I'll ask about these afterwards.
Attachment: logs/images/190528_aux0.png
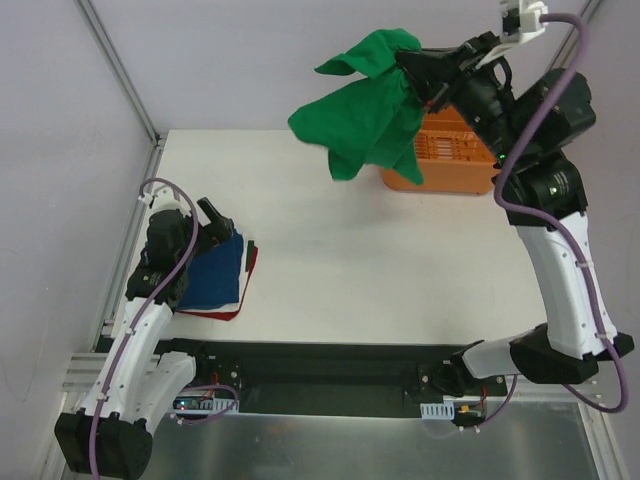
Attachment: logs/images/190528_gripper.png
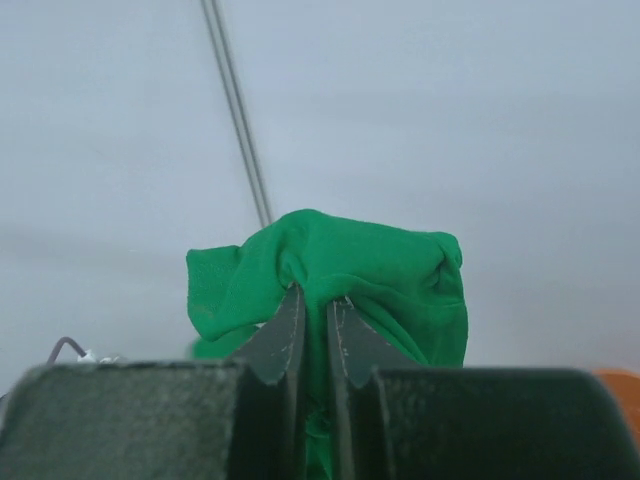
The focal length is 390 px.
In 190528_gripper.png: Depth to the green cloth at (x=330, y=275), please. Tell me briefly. Roughly 12.6 cm from the viewpoint.
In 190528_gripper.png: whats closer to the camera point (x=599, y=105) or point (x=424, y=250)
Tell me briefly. I'd say point (x=424, y=250).
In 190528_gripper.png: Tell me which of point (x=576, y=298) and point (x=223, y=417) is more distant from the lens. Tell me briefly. Point (x=576, y=298) is farther.
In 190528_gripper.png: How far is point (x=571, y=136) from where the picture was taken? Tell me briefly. 46.5 cm.
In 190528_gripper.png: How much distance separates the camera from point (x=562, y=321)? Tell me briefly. Approximately 59.2 cm.
